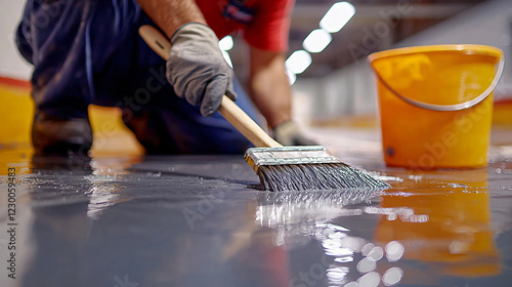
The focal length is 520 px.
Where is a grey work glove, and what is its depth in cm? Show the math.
Pixel: (199, 68)
Opposite edges: (184, 25), (214, 113)
Size in pixels = sqrt((214 - 184)^2 + (113 - 25)^2) = 93 px
Actual size ≈ 14.6 cm
Distance = focal length * actual size / size in pixels = 520 * 14.6 / 93 = 81.6 cm
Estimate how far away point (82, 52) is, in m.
1.012
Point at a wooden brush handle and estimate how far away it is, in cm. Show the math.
Pixel: (225, 103)
Opposite edges: (140, 27), (280, 147)
Size in pixels = sqrt((280 - 140)^2 + (147 - 27)^2) = 184 px
Actual size ≈ 27.5 cm
Distance = focal length * actual size / size in pixels = 520 * 27.5 / 184 = 77.7 cm
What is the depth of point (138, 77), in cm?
110.6
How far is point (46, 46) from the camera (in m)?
1.051
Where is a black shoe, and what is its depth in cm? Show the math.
Pixel: (60, 135)
Opposite edges: (32, 132), (91, 138)
Size in pixels = sqrt((91 - 32)^2 + (138 - 132)^2) = 59 px
Actual size ≈ 13.0 cm
Distance = focal length * actual size / size in pixels = 520 * 13.0 / 59 = 114.6 cm
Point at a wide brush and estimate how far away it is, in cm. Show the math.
Pixel: (276, 155)
Opposite edges: (139, 32), (387, 186)
Size in pixels = sqrt((387 - 139)^2 + (186 - 32)^2) = 292 px
Actual size ≈ 37.8 cm
Distance = focal length * actual size / size in pixels = 520 * 37.8 / 292 = 67.3 cm
